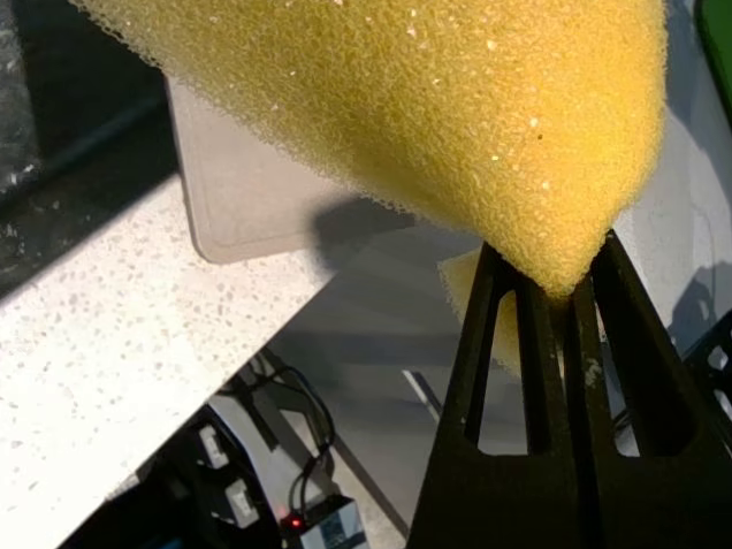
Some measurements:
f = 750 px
Of the two, the spot at pixel 335,234 and the spot at pixel 404,313, which is closest to the camera? Use a full sentence.
Of the spot at pixel 335,234 and the spot at pixel 404,313, the one in front from the camera's view is the spot at pixel 335,234.

Report the depth value at the spot at pixel 204,526. (in meters) Use a full sentence.
By my estimate, the spot at pixel 204,526 is 1.059 m from the camera.

How far does the spot at pixel 204,526 sit from the spot at pixel 404,313? (in meters) Use a full sentence.
Taking depth into account, the spot at pixel 404,313 and the spot at pixel 204,526 are 0.402 m apart.

whats closer to the camera the spot at pixel 66,85 or the spot at pixel 212,351
Use a full sentence.
Of the two, the spot at pixel 66,85 and the spot at pixel 212,351, the one nearest the camera is the spot at pixel 212,351.

Tell me how far into the scene the spot at pixel 25,135 sits, measured from the camera. (in meters) Use a full sentence.
From the viewpoint of this photo, the spot at pixel 25,135 is 0.562 m away.

